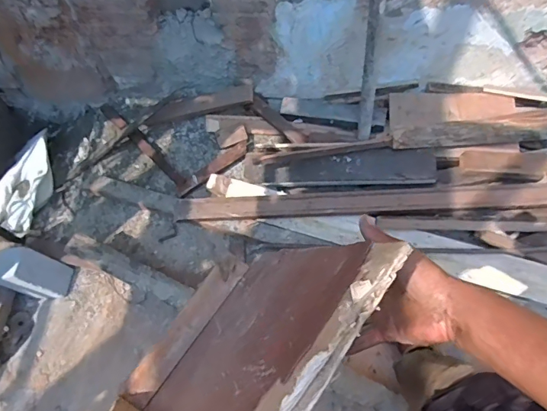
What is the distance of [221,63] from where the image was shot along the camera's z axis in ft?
4.960

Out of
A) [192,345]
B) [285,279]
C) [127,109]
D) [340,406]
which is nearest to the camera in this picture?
[285,279]

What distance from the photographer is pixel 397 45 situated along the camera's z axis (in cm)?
136.0

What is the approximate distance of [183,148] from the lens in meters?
1.587

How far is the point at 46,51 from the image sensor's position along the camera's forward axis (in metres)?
1.522

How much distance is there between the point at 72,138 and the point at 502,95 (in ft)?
5.207

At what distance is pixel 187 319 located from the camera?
849mm

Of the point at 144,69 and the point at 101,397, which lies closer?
the point at 101,397

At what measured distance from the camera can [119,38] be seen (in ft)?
4.752

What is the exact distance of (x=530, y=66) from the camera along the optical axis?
140.6cm

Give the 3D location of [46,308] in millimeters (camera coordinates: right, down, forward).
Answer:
(-743, 335, 1433)

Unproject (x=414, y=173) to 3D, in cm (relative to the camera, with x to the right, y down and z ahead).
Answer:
(43.9, -9.9, 138.4)

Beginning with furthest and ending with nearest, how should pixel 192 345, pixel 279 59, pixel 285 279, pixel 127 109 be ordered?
pixel 127 109 > pixel 279 59 > pixel 192 345 > pixel 285 279

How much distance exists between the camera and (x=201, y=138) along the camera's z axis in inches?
62.94

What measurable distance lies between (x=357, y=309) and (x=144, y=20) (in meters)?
1.298

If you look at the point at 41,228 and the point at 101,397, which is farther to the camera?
the point at 41,228

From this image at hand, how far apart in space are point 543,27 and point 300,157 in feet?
2.559

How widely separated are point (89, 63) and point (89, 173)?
0.385 meters

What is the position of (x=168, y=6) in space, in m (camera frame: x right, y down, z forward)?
(-0.341, -0.643, 1.425)

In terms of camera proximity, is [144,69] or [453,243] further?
[144,69]

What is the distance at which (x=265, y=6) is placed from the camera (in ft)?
4.242

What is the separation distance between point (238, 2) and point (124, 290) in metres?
0.938

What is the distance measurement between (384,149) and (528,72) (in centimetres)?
53.4
